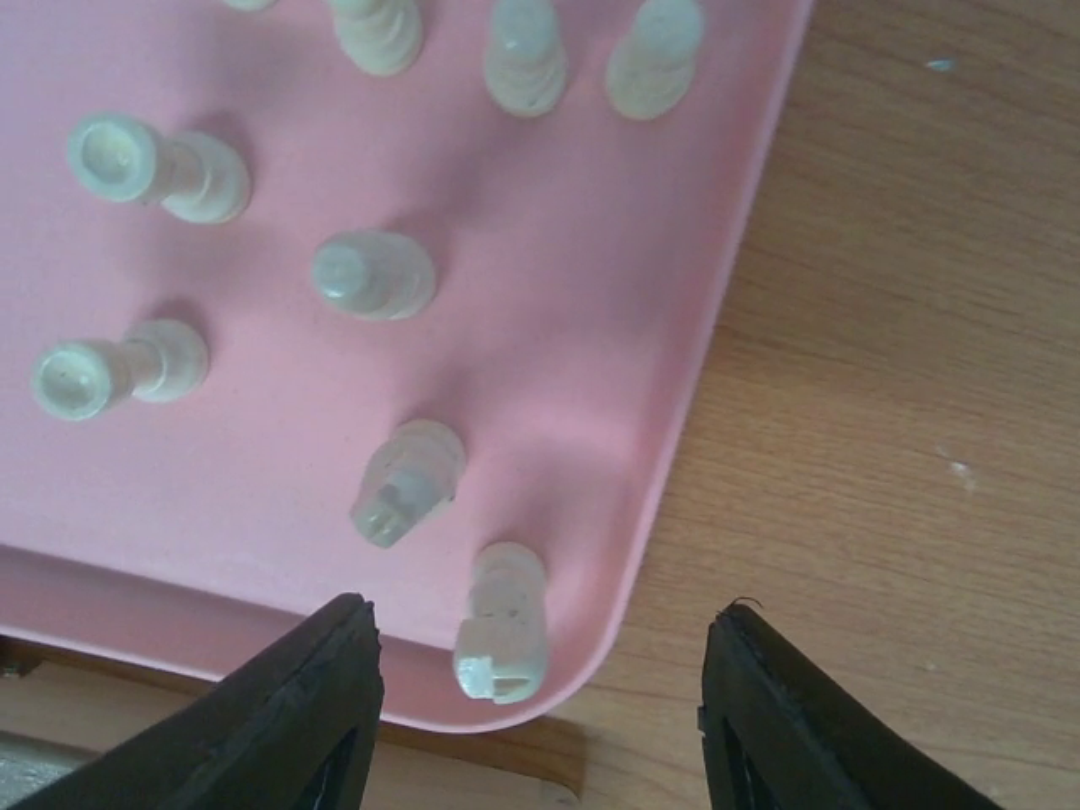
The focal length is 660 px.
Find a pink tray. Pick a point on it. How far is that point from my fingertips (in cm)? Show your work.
Where the fingertips would meet: pixel (548, 638), depth: about 9.5 cm
Pink tray: pixel (174, 532), depth: about 14.2 cm
Forward = object depth - fingertip depth = 14.2 - 9.5 = 4.7 cm
Right of the fingertips: about -8.0 cm
Down from the fingertips: about -0.6 cm
Total distance = sqrt(forward^2 + right^2 + down^2) = sqrt(4.7^2 + (-8.0)^2 + (-0.6)^2) = 9.3 cm
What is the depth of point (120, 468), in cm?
13.9
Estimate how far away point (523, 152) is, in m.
0.128
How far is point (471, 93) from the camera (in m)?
0.126
